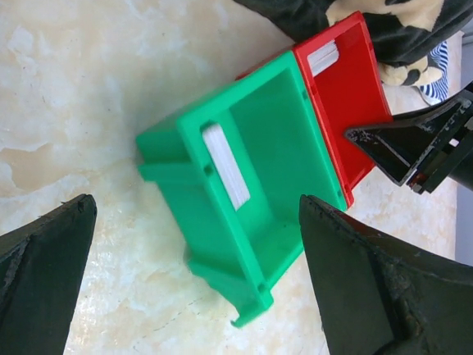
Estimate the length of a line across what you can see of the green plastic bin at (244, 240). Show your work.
Physical size ≈ 13.1 cm
Edges: (182, 231), (329, 156)
Size in pixels = √((329 - 182)² + (231 - 156)²) = 165 px
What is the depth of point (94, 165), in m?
0.246
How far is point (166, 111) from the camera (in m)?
0.285
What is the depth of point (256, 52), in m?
0.351
